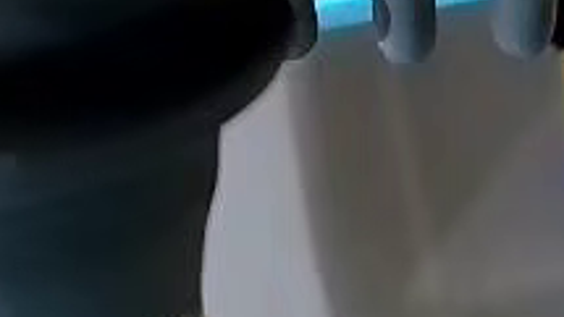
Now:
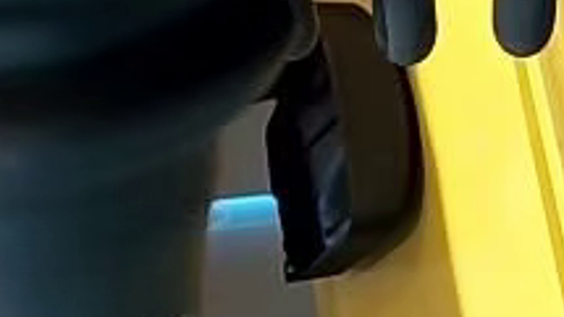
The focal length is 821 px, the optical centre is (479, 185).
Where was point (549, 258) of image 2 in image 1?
out of view
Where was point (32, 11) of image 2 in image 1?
on the gripper
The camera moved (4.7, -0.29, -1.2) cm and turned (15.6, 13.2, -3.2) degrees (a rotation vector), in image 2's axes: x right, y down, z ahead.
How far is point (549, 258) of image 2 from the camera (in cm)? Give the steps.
Match in image 1: out of view, so can't triangulate
Depth by eye ≈ 26.1 cm
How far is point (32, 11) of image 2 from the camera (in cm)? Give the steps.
Match in image 1: it moves with the camera, so can't triangulate
Depth by eye ≈ 5.0 cm
